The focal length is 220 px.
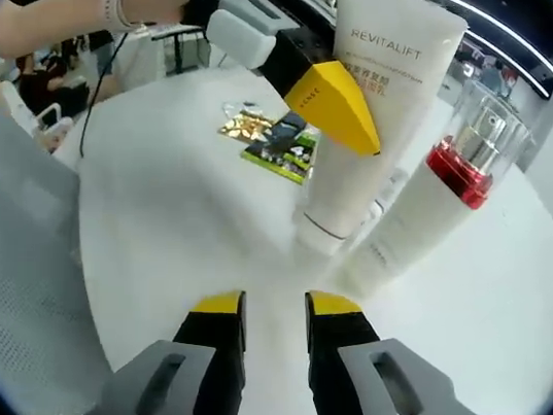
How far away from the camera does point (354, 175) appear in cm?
10.8

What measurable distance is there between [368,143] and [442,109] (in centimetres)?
78.6

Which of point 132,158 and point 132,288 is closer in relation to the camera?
point 132,288

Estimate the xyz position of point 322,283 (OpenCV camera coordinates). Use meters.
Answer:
(0.037, 0.062, 0.167)

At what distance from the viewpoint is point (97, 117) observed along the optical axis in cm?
29.3

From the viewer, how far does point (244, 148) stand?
260mm

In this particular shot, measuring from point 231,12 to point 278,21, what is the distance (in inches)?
0.82

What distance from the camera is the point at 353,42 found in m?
0.07

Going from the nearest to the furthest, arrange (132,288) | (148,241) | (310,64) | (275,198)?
1. (310,64)
2. (132,288)
3. (148,241)
4. (275,198)

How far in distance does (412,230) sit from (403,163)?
23.2 cm

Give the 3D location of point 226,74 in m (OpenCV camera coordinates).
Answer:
(-0.119, -0.308, 0.430)

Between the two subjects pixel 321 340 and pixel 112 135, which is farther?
pixel 112 135

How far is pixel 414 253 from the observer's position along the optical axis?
4.16 inches

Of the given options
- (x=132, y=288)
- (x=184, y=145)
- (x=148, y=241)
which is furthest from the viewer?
(x=184, y=145)

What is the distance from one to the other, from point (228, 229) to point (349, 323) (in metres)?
0.14

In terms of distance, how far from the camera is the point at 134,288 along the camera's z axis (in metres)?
0.14

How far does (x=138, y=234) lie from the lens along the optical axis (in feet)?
0.56

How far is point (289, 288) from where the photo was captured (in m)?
0.16

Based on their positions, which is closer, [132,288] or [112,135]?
[132,288]

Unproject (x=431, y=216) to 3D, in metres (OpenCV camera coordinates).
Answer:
(0.077, 0.006, 0.088)

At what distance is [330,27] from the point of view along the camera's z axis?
0.09 meters

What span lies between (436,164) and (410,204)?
28mm

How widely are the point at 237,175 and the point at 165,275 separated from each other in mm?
127
